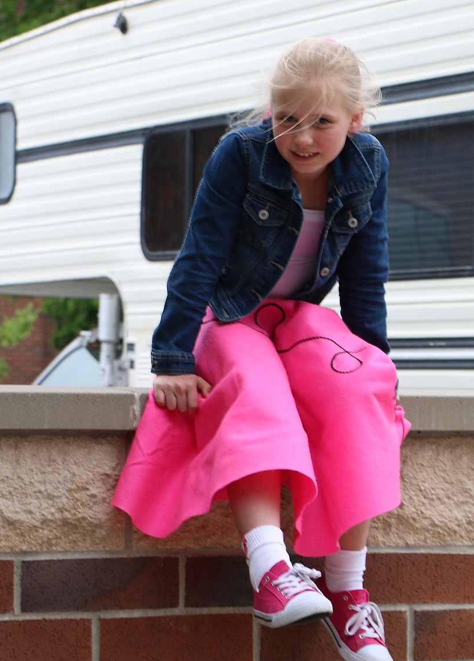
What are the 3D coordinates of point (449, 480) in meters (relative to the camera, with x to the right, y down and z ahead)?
(0.52, 0.37, 5.30)

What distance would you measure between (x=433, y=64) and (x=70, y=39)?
4446 millimetres

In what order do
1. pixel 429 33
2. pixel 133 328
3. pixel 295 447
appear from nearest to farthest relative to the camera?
pixel 295 447, pixel 429 33, pixel 133 328

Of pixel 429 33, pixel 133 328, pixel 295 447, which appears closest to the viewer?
pixel 295 447

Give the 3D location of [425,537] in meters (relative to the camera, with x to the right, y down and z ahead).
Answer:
(0.46, 0.51, 5.29)

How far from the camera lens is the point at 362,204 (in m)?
5.21

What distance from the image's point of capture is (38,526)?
4.91 metres

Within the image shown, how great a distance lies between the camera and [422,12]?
11.1m

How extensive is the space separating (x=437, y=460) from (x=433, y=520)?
0.49ft

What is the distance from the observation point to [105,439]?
498 centimetres

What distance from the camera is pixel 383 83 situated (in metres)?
11.4

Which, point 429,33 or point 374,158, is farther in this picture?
point 429,33

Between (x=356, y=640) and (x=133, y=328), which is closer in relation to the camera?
(x=356, y=640)

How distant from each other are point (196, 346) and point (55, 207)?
1004 centimetres

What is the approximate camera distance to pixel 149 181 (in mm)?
13890

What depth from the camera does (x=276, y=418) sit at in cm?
463

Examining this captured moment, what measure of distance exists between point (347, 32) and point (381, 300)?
250 inches

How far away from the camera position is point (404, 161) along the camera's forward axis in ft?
37.1

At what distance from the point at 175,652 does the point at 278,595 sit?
0.71m

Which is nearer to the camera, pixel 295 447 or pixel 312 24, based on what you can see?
pixel 295 447

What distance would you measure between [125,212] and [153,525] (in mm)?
9354

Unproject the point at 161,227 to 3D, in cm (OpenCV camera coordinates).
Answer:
(-47, -65, 1367)

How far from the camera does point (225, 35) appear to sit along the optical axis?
12.9 m
